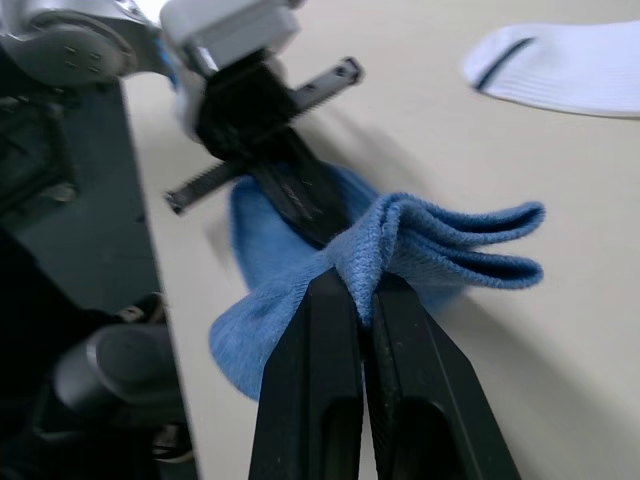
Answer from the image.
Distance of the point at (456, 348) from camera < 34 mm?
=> No
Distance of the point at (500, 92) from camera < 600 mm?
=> Yes
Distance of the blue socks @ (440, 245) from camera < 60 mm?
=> No
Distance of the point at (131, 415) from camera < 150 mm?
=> No
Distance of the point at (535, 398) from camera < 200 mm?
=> Yes
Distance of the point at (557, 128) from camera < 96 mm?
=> No
